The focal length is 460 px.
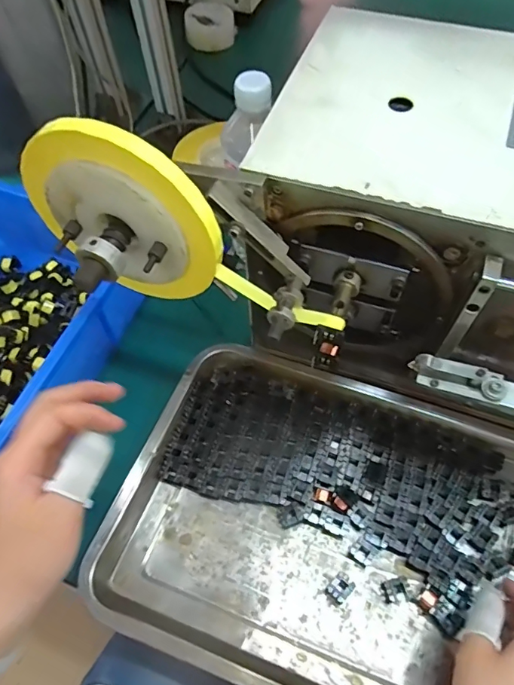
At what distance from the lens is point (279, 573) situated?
40.1 centimetres

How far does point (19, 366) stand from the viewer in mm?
454

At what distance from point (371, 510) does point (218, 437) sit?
160 millimetres

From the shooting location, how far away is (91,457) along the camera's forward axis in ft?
0.955

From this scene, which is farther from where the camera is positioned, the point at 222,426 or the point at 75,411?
the point at 222,426

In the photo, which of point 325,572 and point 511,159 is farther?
point 325,572

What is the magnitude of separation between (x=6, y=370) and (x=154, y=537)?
0.212 metres

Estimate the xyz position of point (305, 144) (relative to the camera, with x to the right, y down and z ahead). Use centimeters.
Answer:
(3.2, -13.0, 31.9)

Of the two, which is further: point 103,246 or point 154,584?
point 154,584

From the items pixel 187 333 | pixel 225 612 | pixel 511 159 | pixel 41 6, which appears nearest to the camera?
pixel 511 159

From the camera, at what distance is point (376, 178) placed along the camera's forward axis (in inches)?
11.96

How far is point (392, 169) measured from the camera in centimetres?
30.9

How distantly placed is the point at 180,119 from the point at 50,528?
2.033 feet

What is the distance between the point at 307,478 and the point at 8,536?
0.835 ft

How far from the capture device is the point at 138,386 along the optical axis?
1.675 feet

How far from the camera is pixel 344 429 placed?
0.453 meters

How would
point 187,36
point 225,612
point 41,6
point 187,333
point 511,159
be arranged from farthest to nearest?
point 187,36, point 41,6, point 187,333, point 225,612, point 511,159

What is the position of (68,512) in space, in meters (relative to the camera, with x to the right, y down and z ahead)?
(-0.115, 0.104, 0.278)

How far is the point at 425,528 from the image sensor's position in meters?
0.403

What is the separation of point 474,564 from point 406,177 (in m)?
0.322

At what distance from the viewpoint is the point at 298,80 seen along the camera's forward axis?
36.0 cm

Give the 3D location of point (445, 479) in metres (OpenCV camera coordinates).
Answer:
(0.176, 0.129, 0.424)

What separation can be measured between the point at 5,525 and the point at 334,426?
0.964 ft
